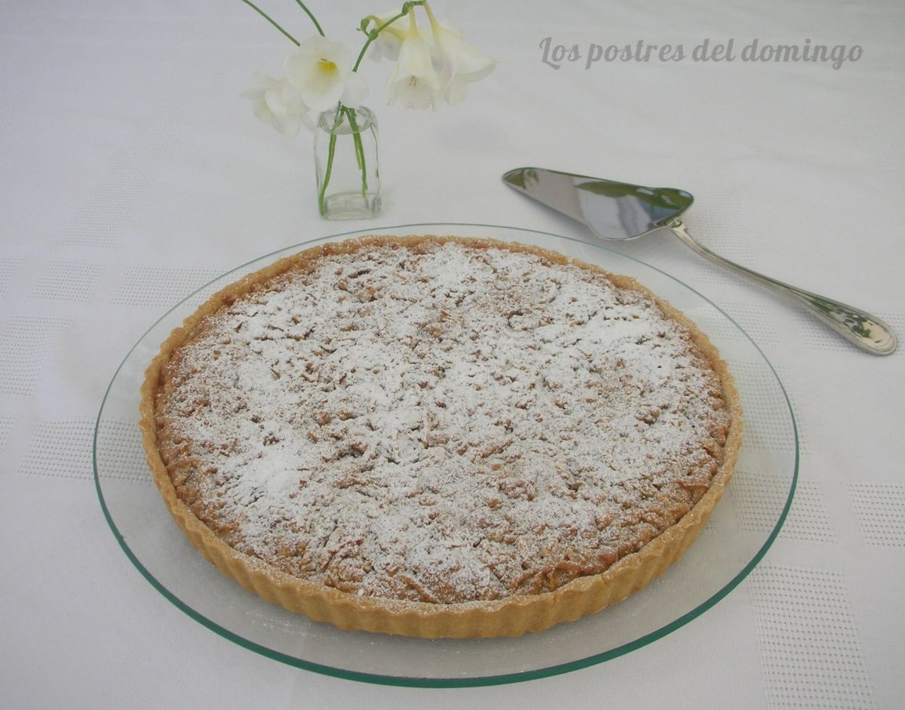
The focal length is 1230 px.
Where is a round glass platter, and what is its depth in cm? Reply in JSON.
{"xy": [462, 659], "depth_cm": 48.1}
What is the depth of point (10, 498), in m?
0.567
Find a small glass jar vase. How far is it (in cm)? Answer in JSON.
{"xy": [347, 163], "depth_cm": 72.1}
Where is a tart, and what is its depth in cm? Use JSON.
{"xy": [439, 435], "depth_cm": 54.8}
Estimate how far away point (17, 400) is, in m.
0.619
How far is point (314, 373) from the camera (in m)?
0.581
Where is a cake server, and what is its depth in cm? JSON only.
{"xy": [666, 213], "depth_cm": 72.3}
